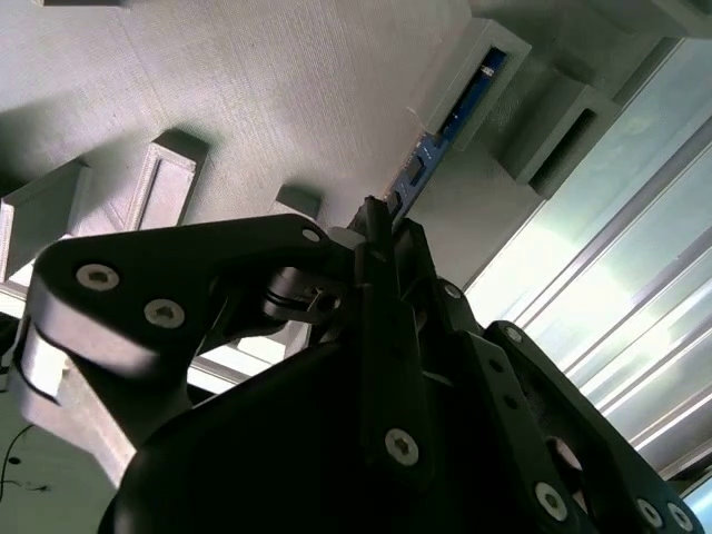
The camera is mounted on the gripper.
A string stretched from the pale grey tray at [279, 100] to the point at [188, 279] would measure 3.7 inches.
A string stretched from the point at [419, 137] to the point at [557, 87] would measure 1.9 inches.
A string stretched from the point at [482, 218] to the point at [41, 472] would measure 72.2 inches.
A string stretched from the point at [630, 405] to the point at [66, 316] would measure 10.9 inches.
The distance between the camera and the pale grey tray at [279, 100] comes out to 6.1 inches.
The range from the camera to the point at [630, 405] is 9.6 inches.
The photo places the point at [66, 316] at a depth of 2.7 inches.
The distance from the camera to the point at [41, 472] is 57.4 inches.
